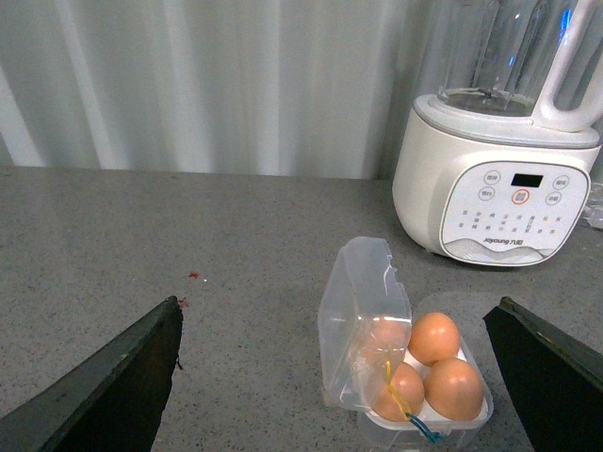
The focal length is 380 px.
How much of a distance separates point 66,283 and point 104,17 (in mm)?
399

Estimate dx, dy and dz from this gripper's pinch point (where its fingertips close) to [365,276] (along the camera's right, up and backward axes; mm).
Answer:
(29, -5, -123)

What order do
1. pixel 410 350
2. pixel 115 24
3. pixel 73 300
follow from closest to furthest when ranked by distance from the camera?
pixel 410 350 < pixel 73 300 < pixel 115 24

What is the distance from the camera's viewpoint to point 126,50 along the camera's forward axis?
0.573 metres

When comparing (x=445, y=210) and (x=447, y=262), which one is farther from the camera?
(x=447, y=262)

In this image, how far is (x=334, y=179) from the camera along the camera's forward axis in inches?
27.56

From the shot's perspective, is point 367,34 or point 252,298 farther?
point 367,34

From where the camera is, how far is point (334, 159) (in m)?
0.665

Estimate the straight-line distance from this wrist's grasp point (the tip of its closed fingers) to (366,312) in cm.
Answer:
10.4

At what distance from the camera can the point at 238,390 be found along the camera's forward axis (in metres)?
0.307

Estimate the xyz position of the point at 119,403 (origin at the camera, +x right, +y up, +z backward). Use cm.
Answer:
(-3.4, -3.2, -7.0)

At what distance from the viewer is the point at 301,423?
0.285 metres

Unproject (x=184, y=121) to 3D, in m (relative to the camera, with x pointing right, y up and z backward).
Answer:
(-0.196, 0.184, -0.629)

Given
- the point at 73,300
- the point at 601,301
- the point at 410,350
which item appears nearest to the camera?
the point at 410,350

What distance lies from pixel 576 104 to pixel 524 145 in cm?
8.7

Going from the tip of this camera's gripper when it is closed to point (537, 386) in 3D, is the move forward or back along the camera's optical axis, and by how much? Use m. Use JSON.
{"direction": "back", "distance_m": 0.020}

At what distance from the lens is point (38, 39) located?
1.857ft

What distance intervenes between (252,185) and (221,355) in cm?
37.4

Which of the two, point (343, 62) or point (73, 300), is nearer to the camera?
point (73, 300)

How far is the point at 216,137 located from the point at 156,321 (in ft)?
1.968

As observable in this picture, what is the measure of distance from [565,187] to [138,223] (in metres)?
0.521

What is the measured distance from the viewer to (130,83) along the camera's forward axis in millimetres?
599

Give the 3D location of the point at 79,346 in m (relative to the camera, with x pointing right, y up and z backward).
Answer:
(-0.199, -0.103, -0.336)

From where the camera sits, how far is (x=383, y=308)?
201mm

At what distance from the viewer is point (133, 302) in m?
0.387

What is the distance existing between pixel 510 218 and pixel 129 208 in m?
0.509

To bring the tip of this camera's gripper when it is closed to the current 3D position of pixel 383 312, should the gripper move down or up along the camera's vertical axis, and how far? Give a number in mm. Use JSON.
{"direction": "down", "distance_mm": 21}
